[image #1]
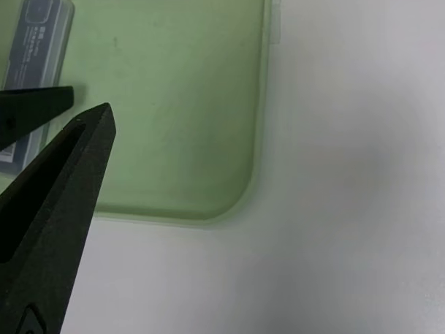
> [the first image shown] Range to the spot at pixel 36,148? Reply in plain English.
The spot at pixel 36,148 appears at a camera distance of 32.0 centimetres.
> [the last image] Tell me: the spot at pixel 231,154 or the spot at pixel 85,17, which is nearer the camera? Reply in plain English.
Looking at the spot at pixel 231,154 and the spot at pixel 85,17, what sits nearer the lens is the spot at pixel 231,154.
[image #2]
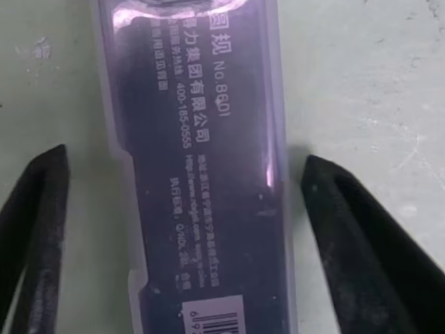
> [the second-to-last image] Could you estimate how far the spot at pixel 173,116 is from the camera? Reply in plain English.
The scene depth at the spot at pixel 173,116 is 29.6 centimetres.
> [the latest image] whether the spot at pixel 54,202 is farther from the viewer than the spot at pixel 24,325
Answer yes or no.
yes
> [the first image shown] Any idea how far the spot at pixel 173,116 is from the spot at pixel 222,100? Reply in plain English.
The spot at pixel 222,100 lies at a distance from the spot at pixel 173,116 of about 3.3 centimetres.
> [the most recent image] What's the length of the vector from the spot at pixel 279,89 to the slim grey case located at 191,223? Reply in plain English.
In the real scene, the spot at pixel 279,89 and the slim grey case located at 191,223 are separated by 3.5 centimetres, point to point.
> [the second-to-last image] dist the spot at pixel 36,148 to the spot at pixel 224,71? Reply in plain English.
The vector from the spot at pixel 36,148 to the spot at pixel 224,71 has a length of 13.6 centimetres.
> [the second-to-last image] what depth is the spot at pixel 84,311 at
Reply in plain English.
The distance from the camera to the spot at pixel 84,311 comes out to 30.3 centimetres.
